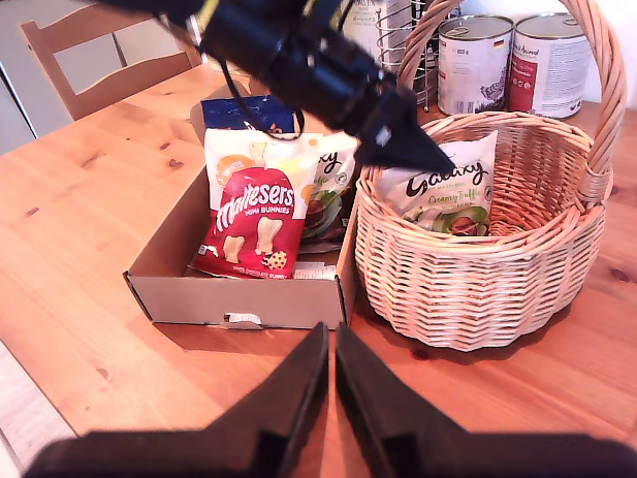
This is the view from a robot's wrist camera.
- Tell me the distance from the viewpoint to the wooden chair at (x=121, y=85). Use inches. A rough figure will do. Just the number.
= 40
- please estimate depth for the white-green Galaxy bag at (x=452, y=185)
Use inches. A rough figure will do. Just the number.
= 16
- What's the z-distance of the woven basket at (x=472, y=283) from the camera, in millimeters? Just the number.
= 323
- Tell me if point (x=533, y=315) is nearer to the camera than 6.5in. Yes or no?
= No.
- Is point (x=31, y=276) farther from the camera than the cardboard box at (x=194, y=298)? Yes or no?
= Yes.
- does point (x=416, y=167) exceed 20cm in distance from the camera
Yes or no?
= Yes.
